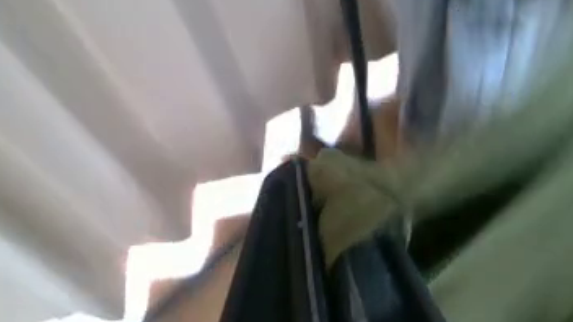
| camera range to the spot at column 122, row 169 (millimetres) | 769 |
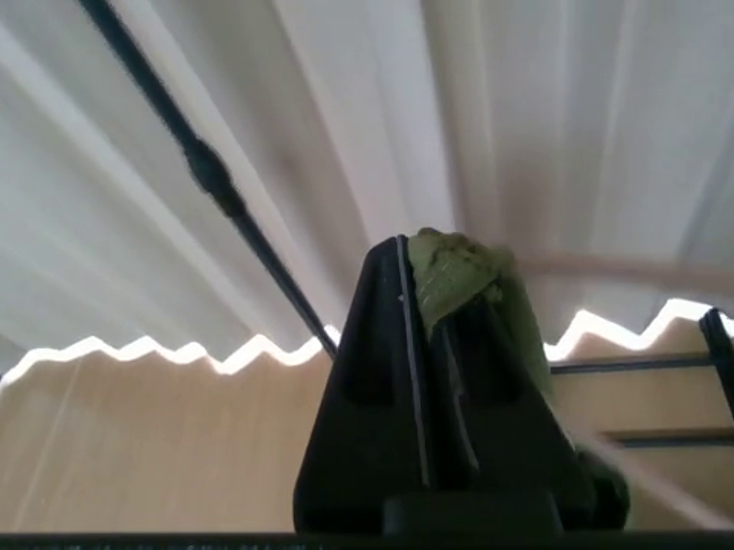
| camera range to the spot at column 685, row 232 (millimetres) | 777 |
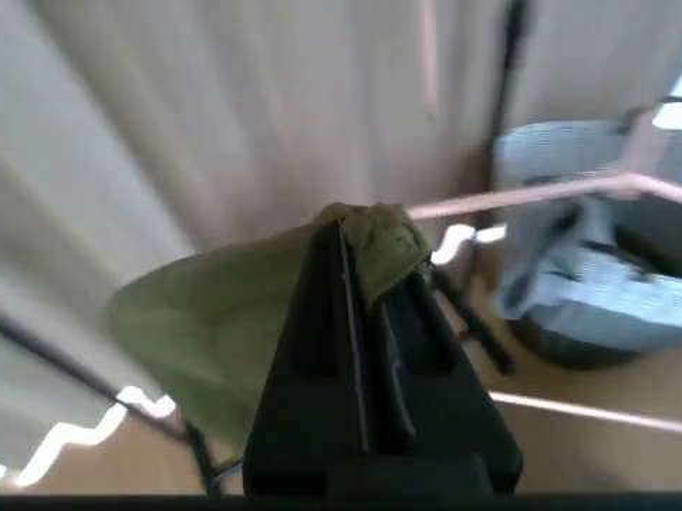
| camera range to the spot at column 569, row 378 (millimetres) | 1106 |
